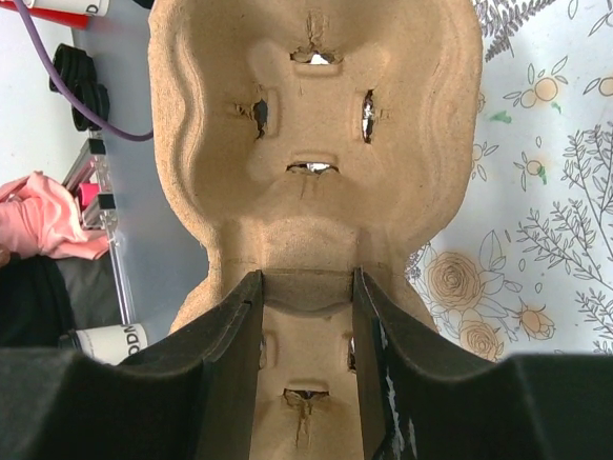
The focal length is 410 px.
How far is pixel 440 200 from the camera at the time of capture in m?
0.136

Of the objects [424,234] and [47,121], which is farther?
[47,121]

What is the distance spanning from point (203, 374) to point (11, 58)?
8.351 feet

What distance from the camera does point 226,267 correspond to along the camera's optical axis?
0.480 ft

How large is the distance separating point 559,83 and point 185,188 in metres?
0.206

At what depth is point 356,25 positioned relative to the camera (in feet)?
0.477

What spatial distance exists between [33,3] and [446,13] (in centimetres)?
76.0

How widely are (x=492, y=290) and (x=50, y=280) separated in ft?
3.236

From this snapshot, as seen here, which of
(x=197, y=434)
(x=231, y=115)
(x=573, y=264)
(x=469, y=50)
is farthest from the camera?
(x=573, y=264)

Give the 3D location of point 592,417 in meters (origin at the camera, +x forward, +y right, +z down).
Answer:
(0.030, 0.021, 0.014)

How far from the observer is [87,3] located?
0.687 m

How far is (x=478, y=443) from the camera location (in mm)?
44

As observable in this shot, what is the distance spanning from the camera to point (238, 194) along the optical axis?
0.157 metres

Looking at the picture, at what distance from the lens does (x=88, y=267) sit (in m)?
0.960

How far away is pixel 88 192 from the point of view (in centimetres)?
83.6

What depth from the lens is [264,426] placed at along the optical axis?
0.164 meters

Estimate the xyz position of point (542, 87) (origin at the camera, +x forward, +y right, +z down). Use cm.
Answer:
(22.5, 13.1, -7.9)

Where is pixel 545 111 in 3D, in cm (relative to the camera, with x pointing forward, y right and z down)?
(22.5, 13.3, -6.6)

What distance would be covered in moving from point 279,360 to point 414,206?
0.083 metres

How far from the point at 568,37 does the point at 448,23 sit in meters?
0.137

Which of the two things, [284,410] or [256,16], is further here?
[284,410]

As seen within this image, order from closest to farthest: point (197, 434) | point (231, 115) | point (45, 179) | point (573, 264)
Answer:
point (197, 434) < point (231, 115) < point (573, 264) < point (45, 179)

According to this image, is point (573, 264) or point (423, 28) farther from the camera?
point (573, 264)
